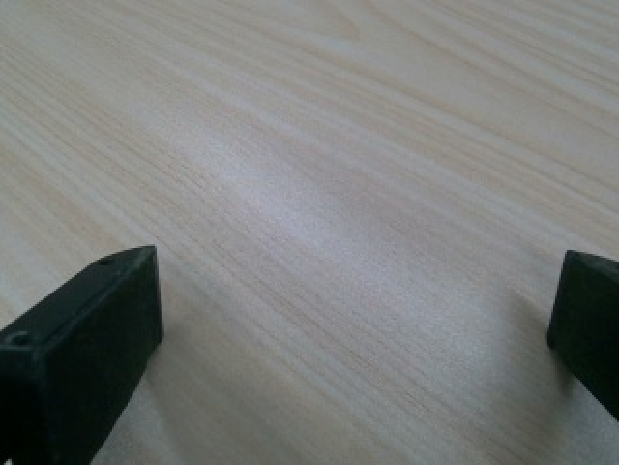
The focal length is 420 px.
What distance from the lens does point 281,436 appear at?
0.090 meters

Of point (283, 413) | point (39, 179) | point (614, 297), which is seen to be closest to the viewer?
point (614, 297)

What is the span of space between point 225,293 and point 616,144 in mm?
121

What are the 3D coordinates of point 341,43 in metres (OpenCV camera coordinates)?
(0.011, -0.065, 0.144)

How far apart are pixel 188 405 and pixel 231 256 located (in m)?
0.036

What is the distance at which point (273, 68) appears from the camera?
13.9cm

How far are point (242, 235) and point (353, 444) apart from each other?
0.185 ft

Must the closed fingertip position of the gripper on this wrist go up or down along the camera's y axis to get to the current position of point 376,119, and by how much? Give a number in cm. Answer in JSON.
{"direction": "up", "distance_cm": 4.3}

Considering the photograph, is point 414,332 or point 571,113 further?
point 571,113

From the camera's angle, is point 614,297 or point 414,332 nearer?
point 614,297

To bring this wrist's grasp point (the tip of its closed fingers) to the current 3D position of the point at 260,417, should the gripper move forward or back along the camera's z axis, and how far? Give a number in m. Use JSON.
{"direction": "back", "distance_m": 0.021}

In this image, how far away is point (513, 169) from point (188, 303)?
9.7 centimetres

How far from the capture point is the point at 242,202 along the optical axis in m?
0.116

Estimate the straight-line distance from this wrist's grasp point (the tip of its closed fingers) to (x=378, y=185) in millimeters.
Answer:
25

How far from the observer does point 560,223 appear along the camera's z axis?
11.2cm

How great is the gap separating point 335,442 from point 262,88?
104 millimetres

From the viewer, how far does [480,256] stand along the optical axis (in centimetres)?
10.8

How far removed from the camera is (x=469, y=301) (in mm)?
103

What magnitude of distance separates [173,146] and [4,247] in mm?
52

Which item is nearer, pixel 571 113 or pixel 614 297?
pixel 614 297

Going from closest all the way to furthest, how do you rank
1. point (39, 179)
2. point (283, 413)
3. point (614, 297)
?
point (614, 297) → point (283, 413) → point (39, 179)

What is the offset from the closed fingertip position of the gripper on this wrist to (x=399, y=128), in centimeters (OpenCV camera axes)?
(1.8, -4.0, 1.5)

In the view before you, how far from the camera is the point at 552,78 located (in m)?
0.136

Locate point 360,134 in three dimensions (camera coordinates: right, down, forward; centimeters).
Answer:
(1.5, -2.9, 12.6)

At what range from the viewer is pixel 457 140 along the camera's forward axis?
0.410 feet

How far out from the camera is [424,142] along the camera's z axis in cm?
12.5

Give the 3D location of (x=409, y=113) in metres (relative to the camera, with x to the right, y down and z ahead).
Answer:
(0.031, -0.037, 0.130)
